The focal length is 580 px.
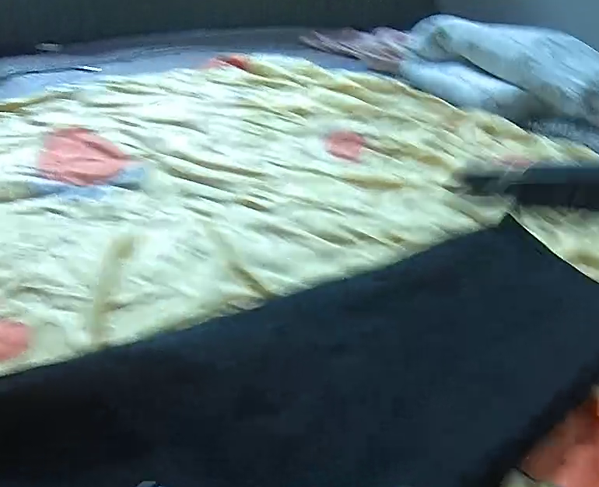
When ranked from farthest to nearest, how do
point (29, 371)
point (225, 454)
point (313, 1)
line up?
point (313, 1) > point (29, 371) > point (225, 454)

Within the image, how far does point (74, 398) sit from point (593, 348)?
28.3 centimetres

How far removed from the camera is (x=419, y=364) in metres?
0.280

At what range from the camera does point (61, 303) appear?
30.5 cm

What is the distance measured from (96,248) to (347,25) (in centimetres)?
178.0

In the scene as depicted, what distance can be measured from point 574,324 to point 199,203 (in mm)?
279

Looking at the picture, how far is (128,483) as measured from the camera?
0.657 feet

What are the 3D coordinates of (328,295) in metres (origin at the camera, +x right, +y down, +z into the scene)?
(0.016, 0.029, 0.323)

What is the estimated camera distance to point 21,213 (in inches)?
15.98

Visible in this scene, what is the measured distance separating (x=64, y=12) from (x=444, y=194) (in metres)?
1.244

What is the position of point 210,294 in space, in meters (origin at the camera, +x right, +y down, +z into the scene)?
(-0.051, 0.028, 0.328)

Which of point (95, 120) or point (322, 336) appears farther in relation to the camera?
point (95, 120)

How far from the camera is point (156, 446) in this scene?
0.719 feet

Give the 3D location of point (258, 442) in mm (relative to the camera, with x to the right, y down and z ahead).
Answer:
(-17, 80, 226)

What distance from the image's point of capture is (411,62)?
3.657 feet

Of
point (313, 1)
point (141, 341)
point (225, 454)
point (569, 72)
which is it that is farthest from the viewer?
point (313, 1)

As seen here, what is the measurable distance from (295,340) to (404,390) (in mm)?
60

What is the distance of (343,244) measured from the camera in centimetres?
39.9

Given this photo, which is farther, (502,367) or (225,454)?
(502,367)

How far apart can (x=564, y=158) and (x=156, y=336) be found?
614mm

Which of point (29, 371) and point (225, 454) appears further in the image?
point (29, 371)

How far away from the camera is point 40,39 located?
1.325 metres

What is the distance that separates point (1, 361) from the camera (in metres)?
0.259
